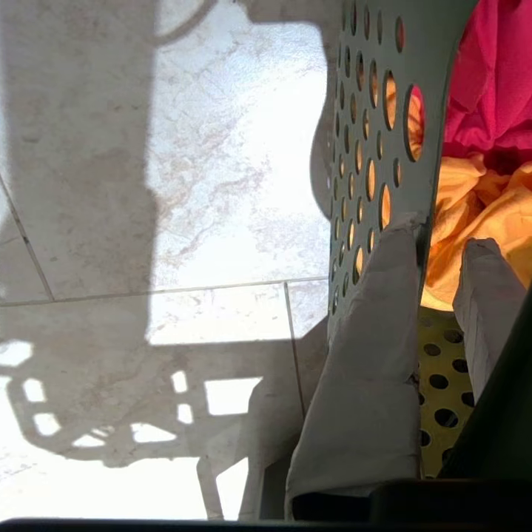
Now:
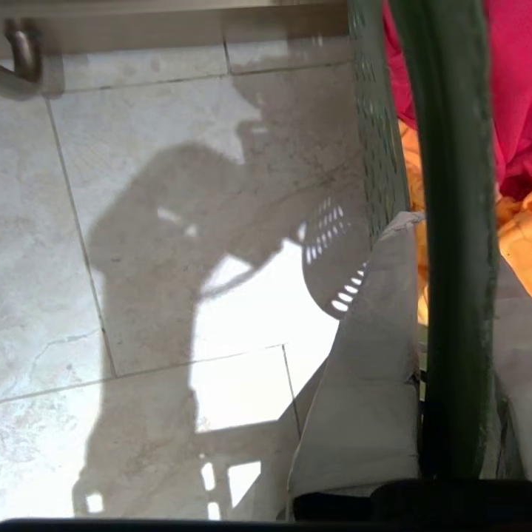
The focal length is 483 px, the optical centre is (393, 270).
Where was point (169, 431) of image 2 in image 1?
[133, 364]
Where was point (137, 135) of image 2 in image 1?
out of view
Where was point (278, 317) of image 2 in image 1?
[280, 244]
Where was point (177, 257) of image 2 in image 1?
[130, 145]
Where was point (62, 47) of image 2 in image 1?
out of view
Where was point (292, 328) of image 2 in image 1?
[299, 260]
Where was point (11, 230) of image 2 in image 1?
out of view
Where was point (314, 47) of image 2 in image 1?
out of view
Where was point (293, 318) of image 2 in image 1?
[301, 248]
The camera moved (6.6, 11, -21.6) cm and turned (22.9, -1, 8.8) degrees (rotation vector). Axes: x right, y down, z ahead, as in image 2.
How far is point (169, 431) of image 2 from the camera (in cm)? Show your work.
Match in image 1: (133, 364)
Lens distortion: small
Corrected for the turn = (133, 364) rotated by (-22.9, 1, -8.8) degrees = (130, 642)
Parallax in y = 642 - 431 = 211 px
Pixels from centre = 642 - 270 = 372 px
Depth = (focal length · move down - pixels from centre · move ahead) / parallax = (483 · 11 - 372 · (-21.6)) / 211 = (5313 - (-8035.2)) / 211 = 13348.2 / 211 = 63.3 cm
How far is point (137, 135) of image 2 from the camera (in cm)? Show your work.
Match in image 1: out of view, so can't triangulate
Depth ≈ 60.1 cm
